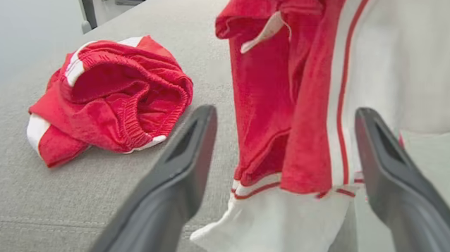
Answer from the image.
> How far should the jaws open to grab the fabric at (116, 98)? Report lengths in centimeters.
Maybe 11.8 centimeters.
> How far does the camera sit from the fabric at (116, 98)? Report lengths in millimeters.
I'd estimate 366 millimeters.
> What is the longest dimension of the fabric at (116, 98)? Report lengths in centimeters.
Around 16.8 centimeters, longest side.
